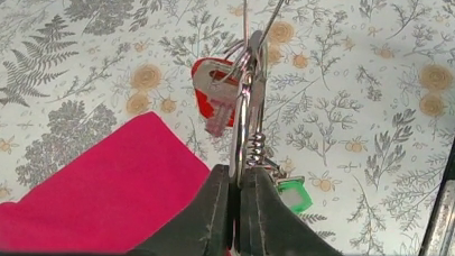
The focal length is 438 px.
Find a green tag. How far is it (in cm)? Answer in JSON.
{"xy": [295, 196], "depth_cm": 45.3}
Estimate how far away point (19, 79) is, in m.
0.571
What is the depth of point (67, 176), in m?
0.472
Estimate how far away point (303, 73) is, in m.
0.539
